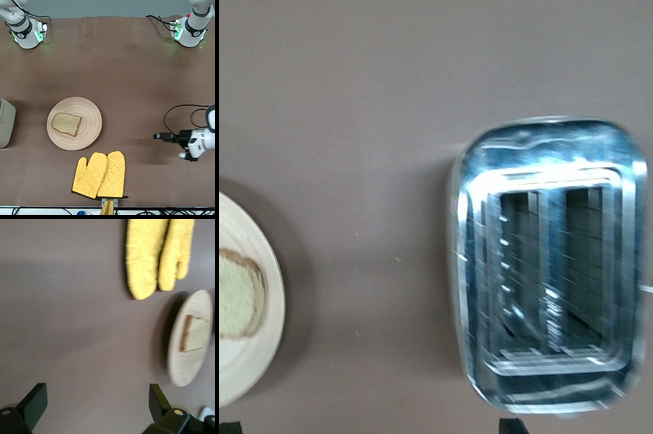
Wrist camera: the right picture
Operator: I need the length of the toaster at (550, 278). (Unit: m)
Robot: 0.249 metres
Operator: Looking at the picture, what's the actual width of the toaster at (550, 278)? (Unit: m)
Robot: 0.162 metres
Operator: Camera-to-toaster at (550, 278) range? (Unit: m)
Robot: 0.368 metres
